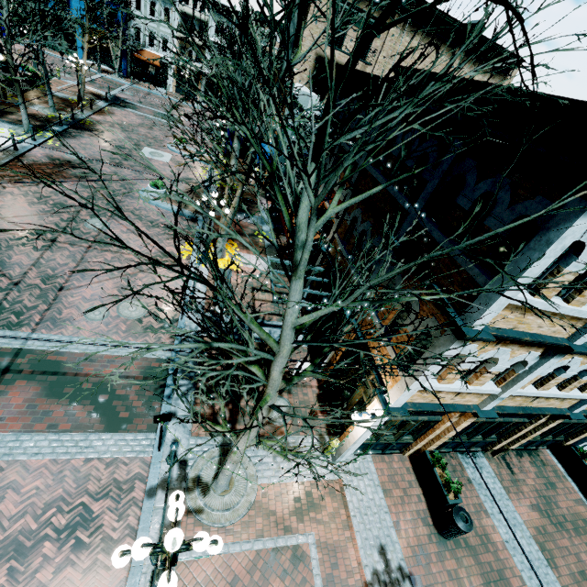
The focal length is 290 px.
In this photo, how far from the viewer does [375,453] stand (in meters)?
9.88

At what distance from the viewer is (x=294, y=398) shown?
34.1 ft

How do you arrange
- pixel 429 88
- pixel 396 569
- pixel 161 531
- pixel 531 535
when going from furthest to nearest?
pixel 531 535, pixel 396 569, pixel 161 531, pixel 429 88

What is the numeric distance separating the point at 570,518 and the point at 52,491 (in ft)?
52.8

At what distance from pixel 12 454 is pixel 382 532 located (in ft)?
31.3

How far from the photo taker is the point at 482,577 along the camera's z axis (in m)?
8.08

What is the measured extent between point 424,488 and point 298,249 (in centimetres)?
969

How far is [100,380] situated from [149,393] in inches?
58.6

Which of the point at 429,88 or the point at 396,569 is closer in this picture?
the point at 429,88

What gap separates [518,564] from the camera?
8.61 meters

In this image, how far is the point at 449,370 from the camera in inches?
266

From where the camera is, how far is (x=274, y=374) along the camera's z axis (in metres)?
4.71

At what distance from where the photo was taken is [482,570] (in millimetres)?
8219

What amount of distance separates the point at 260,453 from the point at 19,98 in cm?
2376

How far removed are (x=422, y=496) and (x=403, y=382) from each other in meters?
5.21

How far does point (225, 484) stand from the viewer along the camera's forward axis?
737 cm

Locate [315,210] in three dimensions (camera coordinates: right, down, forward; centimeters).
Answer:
(22, -79, 281)

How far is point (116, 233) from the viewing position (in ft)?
46.6

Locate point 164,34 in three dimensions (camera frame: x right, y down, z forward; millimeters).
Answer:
(-16396, -32968, 37344)

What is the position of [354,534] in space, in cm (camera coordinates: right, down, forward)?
(163, 643, 784)

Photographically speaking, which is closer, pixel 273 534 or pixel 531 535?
pixel 273 534

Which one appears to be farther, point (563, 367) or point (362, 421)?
point (563, 367)

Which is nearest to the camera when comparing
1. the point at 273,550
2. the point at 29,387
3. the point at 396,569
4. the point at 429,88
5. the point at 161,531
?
the point at 429,88
